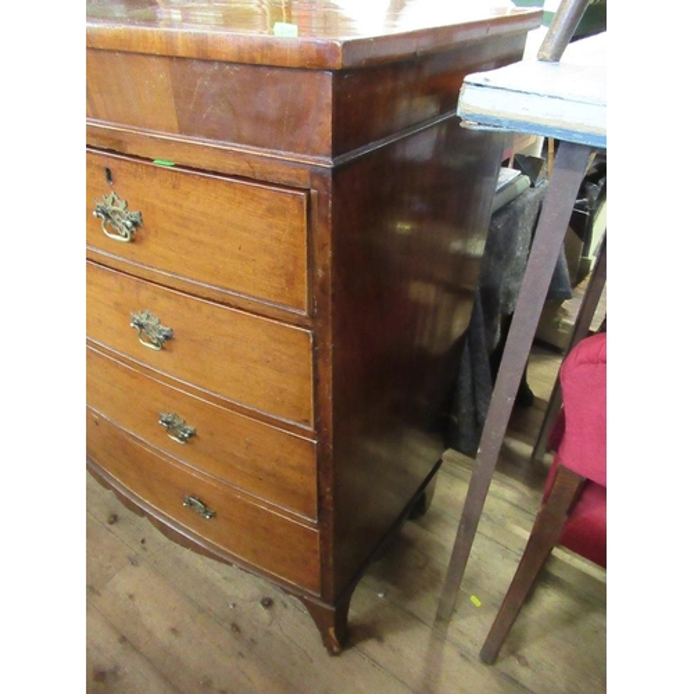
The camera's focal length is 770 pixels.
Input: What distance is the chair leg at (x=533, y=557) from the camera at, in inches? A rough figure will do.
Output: 52 in.
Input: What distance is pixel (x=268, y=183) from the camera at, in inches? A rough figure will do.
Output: 39 in.
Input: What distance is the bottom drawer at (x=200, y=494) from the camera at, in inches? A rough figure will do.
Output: 56 in.
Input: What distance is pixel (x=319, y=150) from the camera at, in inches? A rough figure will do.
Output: 37 in.
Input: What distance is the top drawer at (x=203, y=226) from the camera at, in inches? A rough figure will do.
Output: 42 in.
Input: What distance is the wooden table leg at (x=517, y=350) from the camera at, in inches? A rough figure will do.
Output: 44 in.
